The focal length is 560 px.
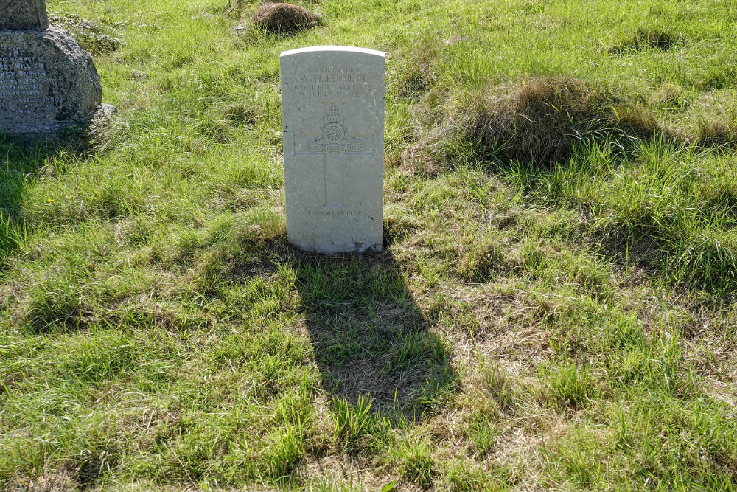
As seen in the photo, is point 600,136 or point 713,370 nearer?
point 713,370

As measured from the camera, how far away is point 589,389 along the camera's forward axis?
101 inches

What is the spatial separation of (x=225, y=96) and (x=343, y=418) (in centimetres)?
409

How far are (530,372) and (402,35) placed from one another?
15.4 feet

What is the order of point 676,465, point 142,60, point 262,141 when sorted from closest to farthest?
point 676,465
point 262,141
point 142,60

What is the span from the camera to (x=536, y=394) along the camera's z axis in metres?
2.60

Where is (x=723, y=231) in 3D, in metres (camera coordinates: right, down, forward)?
(2.13, -0.09, 3.35)

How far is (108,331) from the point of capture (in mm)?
3021

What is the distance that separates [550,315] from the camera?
307 cm

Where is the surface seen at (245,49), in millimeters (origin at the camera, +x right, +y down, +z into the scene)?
(-1503, -2410, 6828)

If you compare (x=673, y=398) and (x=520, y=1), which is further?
(x=520, y=1)

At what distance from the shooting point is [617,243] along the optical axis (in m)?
3.50

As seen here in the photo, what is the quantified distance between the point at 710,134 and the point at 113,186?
443cm

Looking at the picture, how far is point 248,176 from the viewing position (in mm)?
4398

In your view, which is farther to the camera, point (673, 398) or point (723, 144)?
point (723, 144)

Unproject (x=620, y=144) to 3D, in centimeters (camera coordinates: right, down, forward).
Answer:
(187, -76, 414)

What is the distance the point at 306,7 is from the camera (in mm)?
8102

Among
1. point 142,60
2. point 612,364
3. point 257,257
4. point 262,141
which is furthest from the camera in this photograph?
point 142,60

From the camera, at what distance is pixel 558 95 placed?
429 cm

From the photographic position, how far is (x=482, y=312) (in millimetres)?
3172

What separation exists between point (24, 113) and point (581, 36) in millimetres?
5436

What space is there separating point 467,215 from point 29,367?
2.74 metres

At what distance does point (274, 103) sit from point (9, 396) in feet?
11.7
